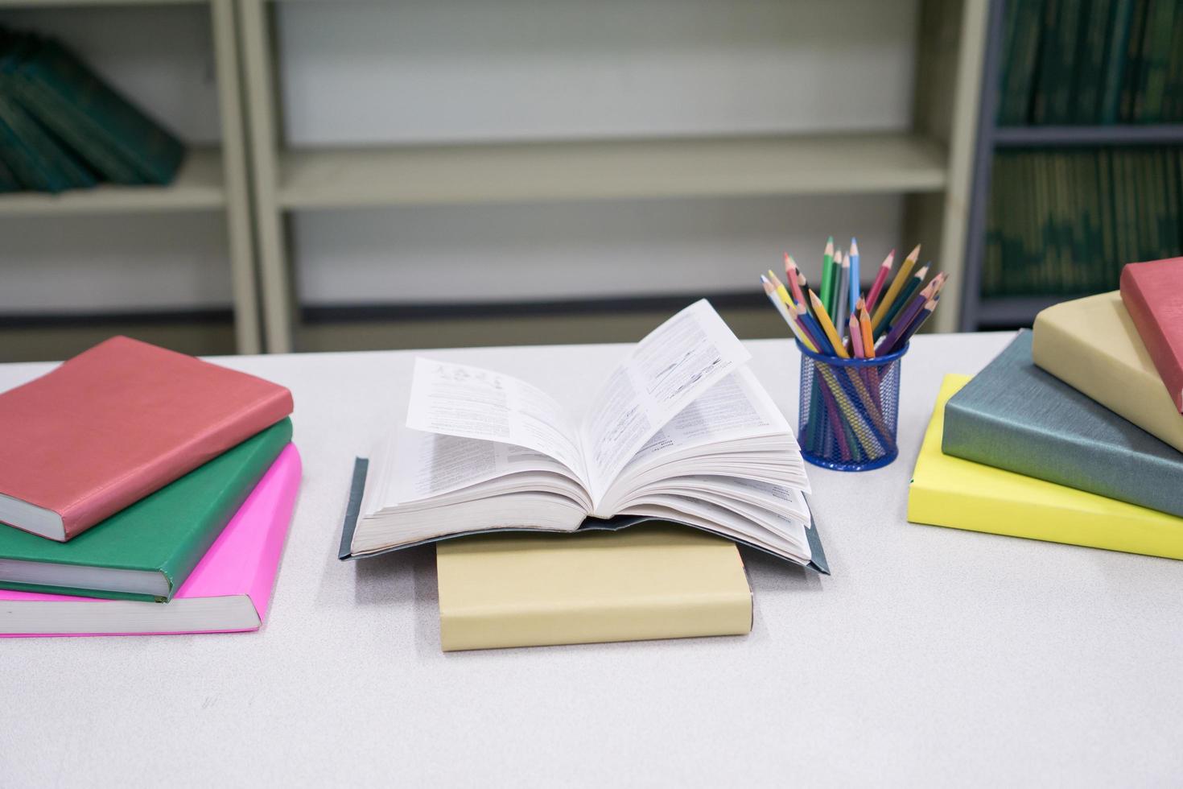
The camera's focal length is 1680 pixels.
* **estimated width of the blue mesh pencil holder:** 0.09 m
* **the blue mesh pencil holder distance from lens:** 1.42 m
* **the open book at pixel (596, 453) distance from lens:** 1.34 m
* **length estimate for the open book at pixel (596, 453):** 0.34 m
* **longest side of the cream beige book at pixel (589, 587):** 0.22 m
